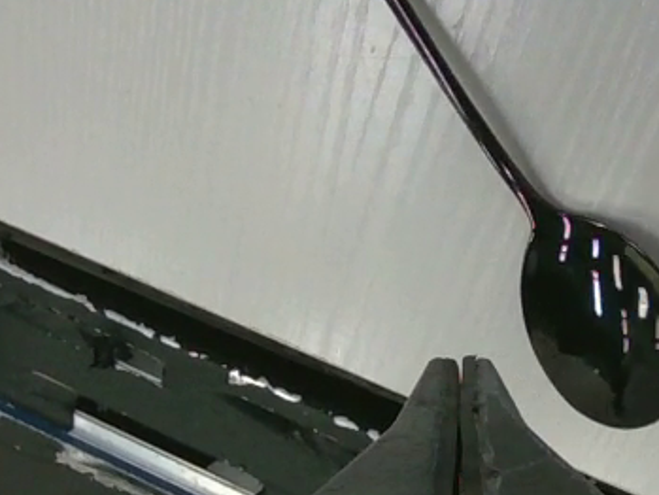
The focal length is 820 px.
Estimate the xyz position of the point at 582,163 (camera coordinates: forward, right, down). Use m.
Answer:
(0.191, 0.061, -0.020)

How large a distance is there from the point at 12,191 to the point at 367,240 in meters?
0.12

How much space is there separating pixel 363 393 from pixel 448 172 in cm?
8.0

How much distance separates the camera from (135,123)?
0.797 feet

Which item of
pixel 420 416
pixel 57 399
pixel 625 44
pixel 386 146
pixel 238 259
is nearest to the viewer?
pixel 420 416

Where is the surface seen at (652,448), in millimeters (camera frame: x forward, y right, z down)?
(214, 90, 56)

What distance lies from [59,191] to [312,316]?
8.7 centimetres

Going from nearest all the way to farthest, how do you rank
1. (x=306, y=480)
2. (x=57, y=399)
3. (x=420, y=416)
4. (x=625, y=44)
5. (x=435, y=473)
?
(x=435, y=473) < (x=420, y=416) < (x=625, y=44) < (x=306, y=480) < (x=57, y=399)

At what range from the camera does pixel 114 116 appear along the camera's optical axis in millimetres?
245

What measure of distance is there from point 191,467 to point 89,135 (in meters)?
0.12

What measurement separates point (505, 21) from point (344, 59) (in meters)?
0.04

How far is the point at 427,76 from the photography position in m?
0.20

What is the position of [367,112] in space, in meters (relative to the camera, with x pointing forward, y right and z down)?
(0.210, 0.010, -0.034)

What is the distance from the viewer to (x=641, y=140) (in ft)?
0.60

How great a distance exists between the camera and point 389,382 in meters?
0.24

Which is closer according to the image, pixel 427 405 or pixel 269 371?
pixel 427 405

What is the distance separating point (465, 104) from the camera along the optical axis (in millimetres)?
195

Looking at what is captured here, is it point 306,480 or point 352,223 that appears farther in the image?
point 306,480

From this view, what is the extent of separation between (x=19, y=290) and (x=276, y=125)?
0.12 metres

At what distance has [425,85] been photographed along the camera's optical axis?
0.20m

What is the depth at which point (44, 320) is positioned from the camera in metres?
0.29

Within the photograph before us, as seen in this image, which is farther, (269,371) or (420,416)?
(269,371)

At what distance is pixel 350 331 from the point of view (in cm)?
24.1
